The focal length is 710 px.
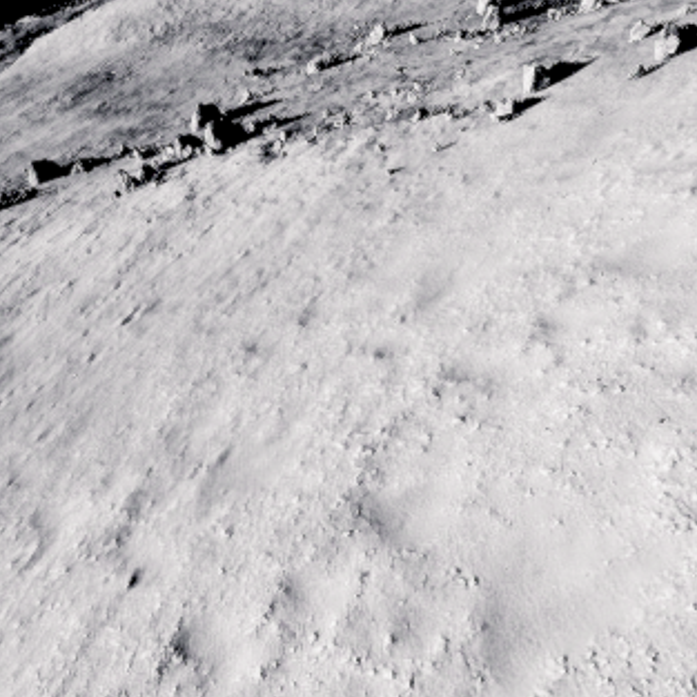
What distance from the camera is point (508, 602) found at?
5.36 m

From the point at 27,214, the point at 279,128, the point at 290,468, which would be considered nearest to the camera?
the point at 290,468

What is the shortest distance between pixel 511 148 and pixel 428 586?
10004 millimetres

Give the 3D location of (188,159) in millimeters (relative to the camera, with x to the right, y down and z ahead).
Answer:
(-7179, -8017, 32395)

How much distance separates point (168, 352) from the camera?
12.5 metres

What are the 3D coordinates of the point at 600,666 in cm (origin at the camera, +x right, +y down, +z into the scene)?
(166, 213, 467)

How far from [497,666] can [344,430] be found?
3.74 meters

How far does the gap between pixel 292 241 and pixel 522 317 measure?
7096 millimetres

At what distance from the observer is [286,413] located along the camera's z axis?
29.9 feet

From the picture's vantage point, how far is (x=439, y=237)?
462 inches

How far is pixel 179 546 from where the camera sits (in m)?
7.54

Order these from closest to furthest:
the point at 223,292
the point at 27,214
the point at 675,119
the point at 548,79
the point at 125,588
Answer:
1. the point at 125,588
2. the point at 675,119
3. the point at 223,292
4. the point at 548,79
5. the point at 27,214

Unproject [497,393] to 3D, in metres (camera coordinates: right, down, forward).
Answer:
(1.51, 0.52, 7.68)

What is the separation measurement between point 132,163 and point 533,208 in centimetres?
3316

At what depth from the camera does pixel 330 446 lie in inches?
318

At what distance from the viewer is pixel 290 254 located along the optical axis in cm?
1423

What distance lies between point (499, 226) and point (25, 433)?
8.39 m

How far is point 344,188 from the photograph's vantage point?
16.6 metres

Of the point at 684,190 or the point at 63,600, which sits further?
the point at 684,190

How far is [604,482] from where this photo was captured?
6.07 meters

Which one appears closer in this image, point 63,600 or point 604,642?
point 604,642

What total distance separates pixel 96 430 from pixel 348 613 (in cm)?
656
